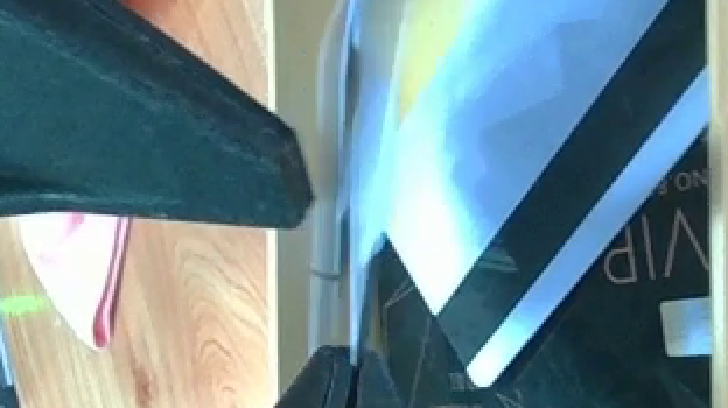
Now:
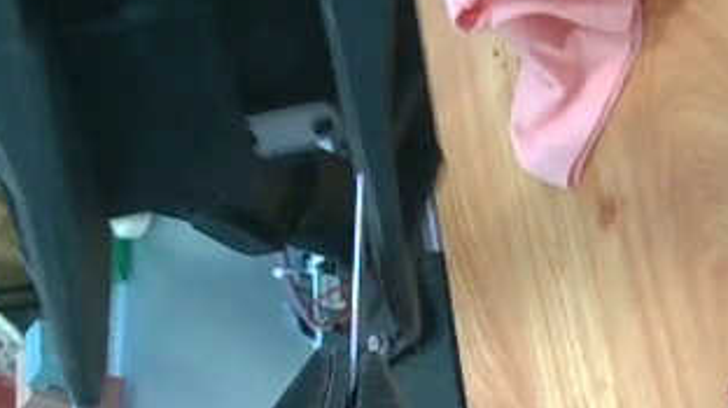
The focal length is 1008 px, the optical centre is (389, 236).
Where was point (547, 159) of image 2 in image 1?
[76, 305]
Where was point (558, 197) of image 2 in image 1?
[97, 363]
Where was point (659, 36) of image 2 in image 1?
hidden
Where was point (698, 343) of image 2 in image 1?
out of view
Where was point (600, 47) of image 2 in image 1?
hidden
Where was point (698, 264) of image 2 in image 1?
out of view
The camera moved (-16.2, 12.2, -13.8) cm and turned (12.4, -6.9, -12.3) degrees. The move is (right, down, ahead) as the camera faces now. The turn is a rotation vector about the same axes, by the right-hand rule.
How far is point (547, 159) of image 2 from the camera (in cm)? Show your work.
Match in image 1: (76, 305)
Lens distortion: small
Without the rotation = (76, 305) rotated by (-12.4, 6.9, 12.3) degrees = (166, 467)
Shift in x = 166 − 547 = -381 px
Pixels from centre = 166 − 389 = -223 px
Depth = (focal length × move right − pixels from centre × move ahead) ÷ shift = (1008 × (-16.2) − (-223) × (-13.8)) ÷ (-381) = (-16329.6 − 3077.4) ÷ (-381) = -19407 ÷ (-381) = 50.9 cm
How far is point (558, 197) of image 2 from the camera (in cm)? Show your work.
Match in image 1: (97, 363)
Lens distortion: small
Without the rotation = (97, 363) rotated by (-12.4, 6.9, 12.3) degrees = (170, 531)
Shift in x = 170 − 558 = -388 px
Pixels from centre = 170 − 389 = -219 px
Depth = (focal length × move right − pixels from centre × move ahead) ÷ shift = (1008 × (-16.2) − (-219) × (-13.8)) ÷ (-388) = (-16329.6 − 3022.2) ÷ (-388) = -19351.8 ÷ (-388) = 49.9 cm
